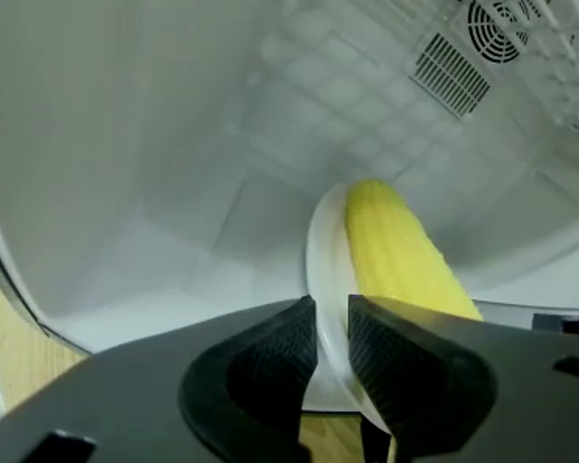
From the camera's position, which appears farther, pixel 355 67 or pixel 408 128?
pixel 408 128

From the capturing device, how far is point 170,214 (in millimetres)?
135

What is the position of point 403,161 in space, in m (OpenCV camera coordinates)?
(0.126, -0.076, 0.232)

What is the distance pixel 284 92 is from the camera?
196 mm

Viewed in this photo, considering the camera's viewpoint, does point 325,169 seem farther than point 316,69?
Yes

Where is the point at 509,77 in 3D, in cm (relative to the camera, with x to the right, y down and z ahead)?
(23.0, -15.5, 14.7)

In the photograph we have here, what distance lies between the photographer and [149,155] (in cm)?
10.0

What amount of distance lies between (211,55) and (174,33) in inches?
1.71

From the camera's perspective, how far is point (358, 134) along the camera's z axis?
0.22m

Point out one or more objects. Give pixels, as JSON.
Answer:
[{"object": "plate", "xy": [323, 253]}]

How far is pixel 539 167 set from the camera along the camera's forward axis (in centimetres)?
19.1

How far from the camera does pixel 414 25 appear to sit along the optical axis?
0.458ft

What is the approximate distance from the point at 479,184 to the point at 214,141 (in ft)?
1.03

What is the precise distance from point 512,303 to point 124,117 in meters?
0.36

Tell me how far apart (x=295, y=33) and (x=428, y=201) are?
0.24m

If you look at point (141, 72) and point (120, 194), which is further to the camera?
point (120, 194)

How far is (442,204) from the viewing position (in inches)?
10.38

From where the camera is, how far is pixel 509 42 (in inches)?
4.58
